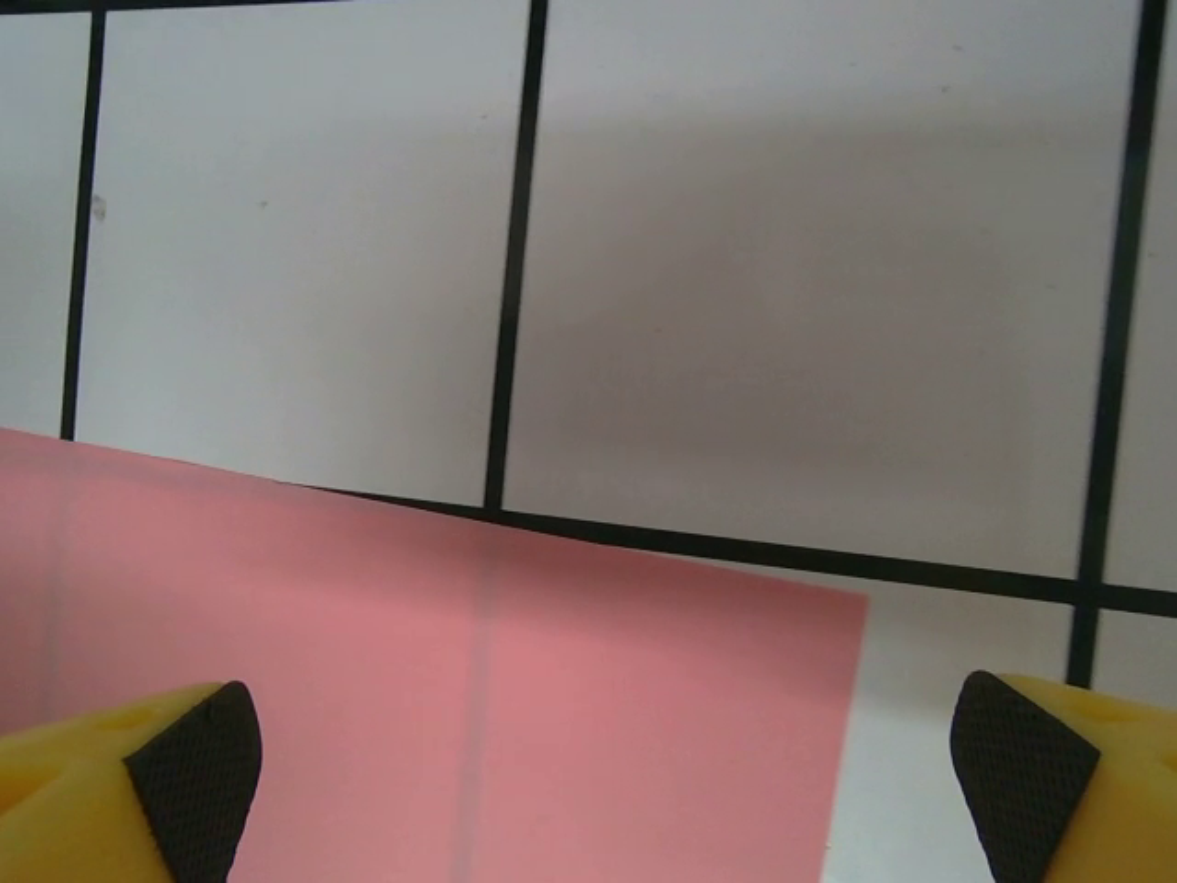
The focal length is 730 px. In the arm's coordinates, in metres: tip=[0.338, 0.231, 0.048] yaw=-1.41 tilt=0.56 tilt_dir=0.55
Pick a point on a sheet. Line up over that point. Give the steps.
Sheet: pixel (462, 699)
Spot straight below the gripper: (650, 651)
Offset right in the image ≈ -0.036 m
Offset up in the image ≈ -0.010 m
Image right, in the arm's axes = (cos(yaw), sin(yaw)) = (cos(-1.41), sin(-1.41)) = (0.160, -0.987)
Image up, in the arm's axes = (-sin(yaw), cos(yaw)) = (0.987, 0.160)
Move = offset right * image right + offset up * image up = -0.036 * (0.160, -0.987) + (-0.010) * (0.987, 0.160) = (-0.016, 0.034) m
New position = tip + move = (0.338, 0.231) + (-0.016, 0.034) = (0.322, 0.265) m
Length of the move = sqrt((-0.016)^2 + 0.034^2) = 0.038 m
Lined up before the move (within 0.02 m)? 0.038 >= 0.02, so no
